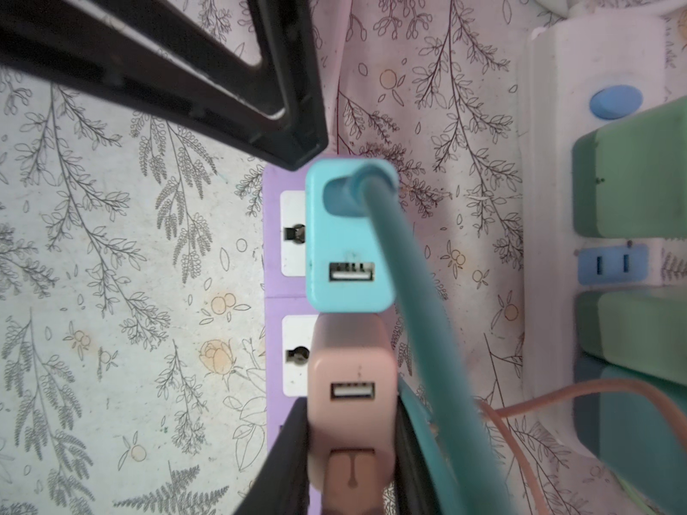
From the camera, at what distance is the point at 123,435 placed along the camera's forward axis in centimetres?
16.1

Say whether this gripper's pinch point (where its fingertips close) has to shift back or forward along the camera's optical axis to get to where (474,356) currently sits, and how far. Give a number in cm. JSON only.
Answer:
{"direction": "forward", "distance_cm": 6.5}

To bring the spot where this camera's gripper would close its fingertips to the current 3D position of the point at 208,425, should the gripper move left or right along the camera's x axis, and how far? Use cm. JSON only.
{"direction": "left", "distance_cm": 7.7}

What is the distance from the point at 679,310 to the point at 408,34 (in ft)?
0.508

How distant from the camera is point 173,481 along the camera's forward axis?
0.164 meters

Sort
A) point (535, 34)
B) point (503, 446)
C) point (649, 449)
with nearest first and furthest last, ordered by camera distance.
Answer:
point (649, 449)
point (535, 34)
point (503, 446)

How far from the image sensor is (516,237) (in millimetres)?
156

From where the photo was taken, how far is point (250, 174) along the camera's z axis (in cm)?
15.0

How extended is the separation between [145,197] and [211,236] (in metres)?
0.037

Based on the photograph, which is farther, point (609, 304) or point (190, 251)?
point (190, 251)

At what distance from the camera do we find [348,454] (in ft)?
0.236

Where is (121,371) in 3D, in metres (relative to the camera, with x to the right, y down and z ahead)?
(-0.118, 0.056, 0.158)

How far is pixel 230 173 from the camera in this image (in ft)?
0.493

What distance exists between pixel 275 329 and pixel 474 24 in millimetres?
173

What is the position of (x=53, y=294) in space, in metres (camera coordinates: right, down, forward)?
(-0.150, 0.018, 0.154)

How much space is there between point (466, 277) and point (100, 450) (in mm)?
217

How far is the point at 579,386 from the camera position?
0.413 ft

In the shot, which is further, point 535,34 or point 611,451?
point 535,34

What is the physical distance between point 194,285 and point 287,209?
2.84 inches

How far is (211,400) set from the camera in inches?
6.31

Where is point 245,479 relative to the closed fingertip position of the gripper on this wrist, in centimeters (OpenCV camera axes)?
(-5.8, 6.6, 6.9)

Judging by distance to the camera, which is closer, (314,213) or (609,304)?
(314,213)

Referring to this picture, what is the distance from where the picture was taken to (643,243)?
12.8cm

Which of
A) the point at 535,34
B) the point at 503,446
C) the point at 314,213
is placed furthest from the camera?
the point at 503,446

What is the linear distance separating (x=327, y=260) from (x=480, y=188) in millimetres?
114

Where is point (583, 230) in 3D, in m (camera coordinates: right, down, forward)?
(0.104, -0.011, 0.121)

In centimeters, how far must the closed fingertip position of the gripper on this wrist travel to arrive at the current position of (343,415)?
2.6
